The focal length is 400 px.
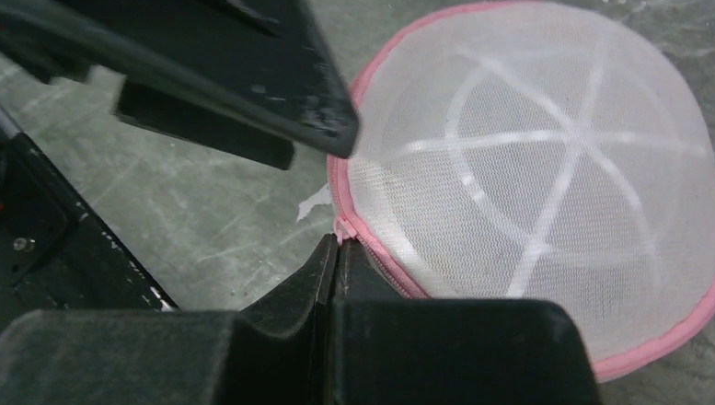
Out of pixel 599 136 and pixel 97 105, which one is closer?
pixel 599 136

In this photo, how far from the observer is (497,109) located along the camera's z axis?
0.135m

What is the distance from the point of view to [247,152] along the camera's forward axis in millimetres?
182

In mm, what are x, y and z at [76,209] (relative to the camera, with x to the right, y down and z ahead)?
(-227, 6, 320)

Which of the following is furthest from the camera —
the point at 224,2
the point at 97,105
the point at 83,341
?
the point at 97,105

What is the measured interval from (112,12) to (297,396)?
3.38 inches

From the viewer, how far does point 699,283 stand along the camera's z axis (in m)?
0.134

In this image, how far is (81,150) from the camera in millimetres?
334

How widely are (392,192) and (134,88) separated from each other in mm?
118

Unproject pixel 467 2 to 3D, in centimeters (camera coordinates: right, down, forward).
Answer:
(8.2, -15.0, 29.5)

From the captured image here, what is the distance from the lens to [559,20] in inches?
5.73

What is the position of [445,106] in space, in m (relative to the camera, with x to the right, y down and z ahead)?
(0.031, -0.033, 0.137)

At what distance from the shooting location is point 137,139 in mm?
325

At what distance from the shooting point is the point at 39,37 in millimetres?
76

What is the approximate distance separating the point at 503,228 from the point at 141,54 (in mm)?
112

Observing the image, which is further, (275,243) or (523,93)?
(275,243)

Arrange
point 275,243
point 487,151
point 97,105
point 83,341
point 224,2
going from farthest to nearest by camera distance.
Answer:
point 97,105
point 275,243
point 487,151
point 224,2
point 83,341

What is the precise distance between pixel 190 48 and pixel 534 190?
0.361ft

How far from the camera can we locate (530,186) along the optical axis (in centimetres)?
13.2

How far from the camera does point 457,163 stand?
133 mm

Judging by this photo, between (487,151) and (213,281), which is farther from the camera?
(213,281)

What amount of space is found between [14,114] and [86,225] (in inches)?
5.71

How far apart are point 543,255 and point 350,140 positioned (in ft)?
0.241
